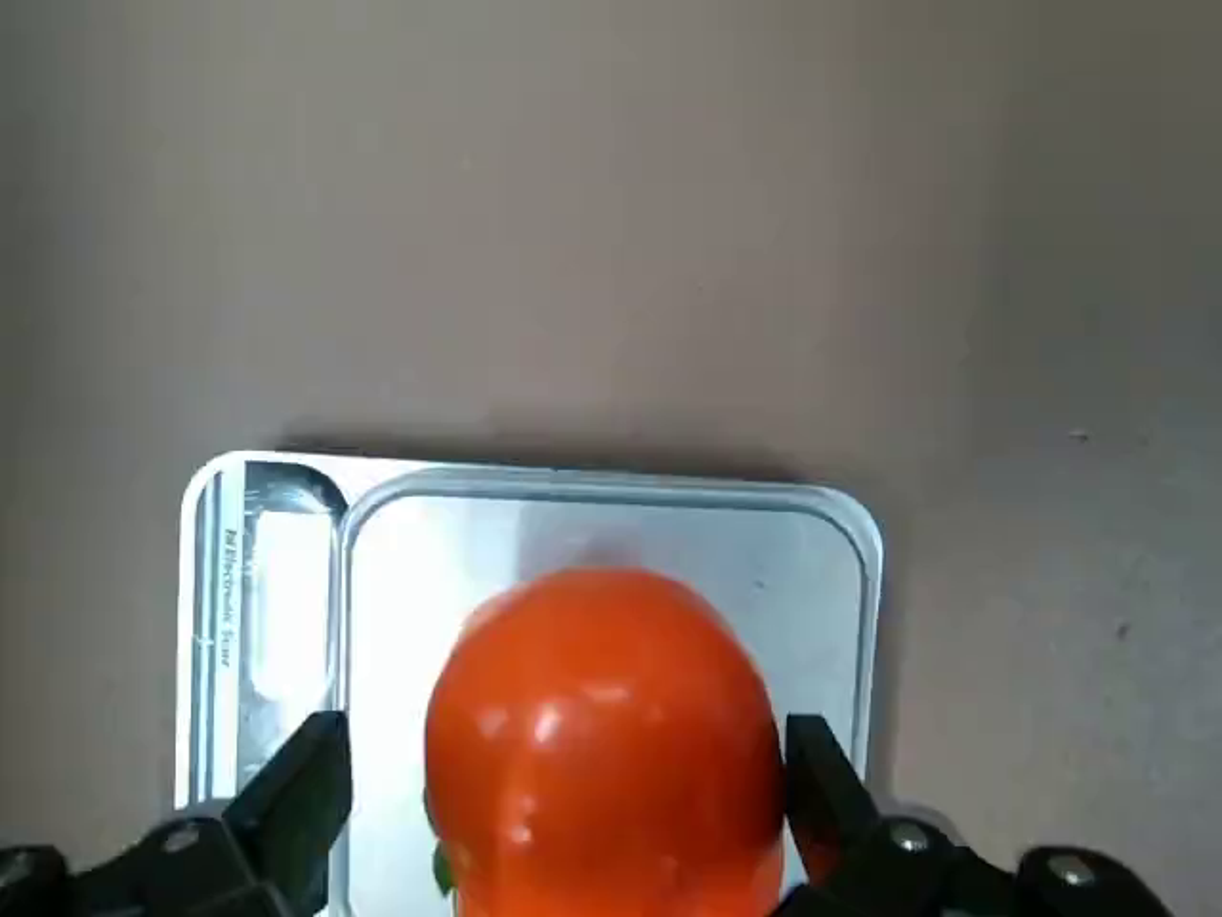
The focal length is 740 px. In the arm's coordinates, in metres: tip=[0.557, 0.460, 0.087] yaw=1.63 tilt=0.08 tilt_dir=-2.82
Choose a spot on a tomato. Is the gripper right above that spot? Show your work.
Tomato: at (602, 734)
Where the gripper would land: (572, 720)
Offset right in the picture ≈ 0.008 m
Offset up in the picture ≈ 0.011 m
Picture right, in the arm's axes = (cos(yaw), sin(yaw)) = (cos(1.63), sin(1.63)) = (-0.059, 0.998)
Picture up, in the arm's axes = (-sin(yaw), cos(yaw)) = (-0.998, -0.059)
Move = offset right × picture right + offset up × picture up = 0.008 × (-0.059, 0.998) + 0.011 × (-0.998, -0.059) = (-0.011, 0.007) m
Target = tip + move = (0.557, 0.460) + (-0.011, 0.007) = (0.546, 0.467) m
Distance to move = √((-0.011)² + 0.007²) = 0.013 m
Lined up (within 0.02 m)? 0.013 < 0.02, so yes
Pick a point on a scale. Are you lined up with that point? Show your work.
Scale: at (806, 574)
Where the gripper would land: (572, 720)
Offset right in the picture ≈ 0.061 m
Offset up in the picture ≈ 0.020 m
Picture right, in the arm's axes = (cos(yaw), sin(yaw)) = (cos(1.63), sin(1.63)) = (-0.059, 0.998)
Picture up, in the arm's axes = (-sin(yaw), cos(yaw)) = (-0.998, -0.059)
Move = offset right × picture right + offset up × picture up = 0.061 × (-0.059, 0.998) + 0.020 × (-0.998, -0.059) = (-0.024, 0.060) m
Target = tip + move = (0.557, 0.460) + (-0.024, 0.060) = (0.533, 0.520) m
Distance to move = √((-0.024)² + 0.060²) = 0.065 m
Lined up (within 0.02 m)? 0.065 ≥ 0.02, so no
